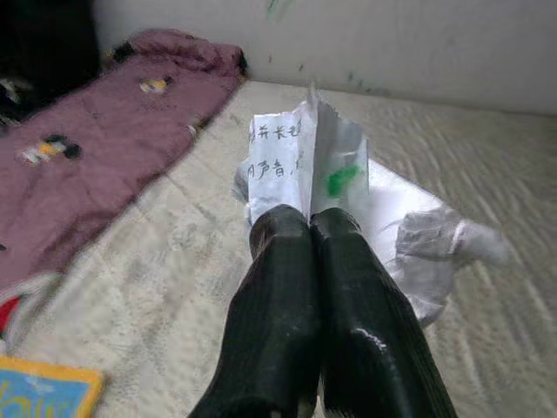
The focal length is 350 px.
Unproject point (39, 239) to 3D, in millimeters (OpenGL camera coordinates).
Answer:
(-376, -53, -560)

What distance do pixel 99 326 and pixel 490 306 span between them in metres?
0.58

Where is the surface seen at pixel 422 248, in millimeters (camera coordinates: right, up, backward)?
(48, -14, -117)

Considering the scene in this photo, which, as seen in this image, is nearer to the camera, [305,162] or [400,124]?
[305,162]

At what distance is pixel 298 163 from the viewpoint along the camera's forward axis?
118 millimetres

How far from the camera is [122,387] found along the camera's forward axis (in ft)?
1.39

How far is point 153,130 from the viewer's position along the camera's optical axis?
0.90 meters

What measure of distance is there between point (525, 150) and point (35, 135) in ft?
4.30

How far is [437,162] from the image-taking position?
0.92 metres

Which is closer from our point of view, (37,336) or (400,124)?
(37,336)

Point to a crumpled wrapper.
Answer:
(348, 187)

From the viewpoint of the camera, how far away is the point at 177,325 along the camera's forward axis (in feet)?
1.62

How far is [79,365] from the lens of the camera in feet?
1.45

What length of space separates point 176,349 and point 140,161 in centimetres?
46.1

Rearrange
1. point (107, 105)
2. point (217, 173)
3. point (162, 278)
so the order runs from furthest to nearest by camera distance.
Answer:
1. point (107, 105)
2. point (217, 173)
3. point (162, 278)

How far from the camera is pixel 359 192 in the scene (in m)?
0.12

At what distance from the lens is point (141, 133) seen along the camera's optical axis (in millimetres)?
885

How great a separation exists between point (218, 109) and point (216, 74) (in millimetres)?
238
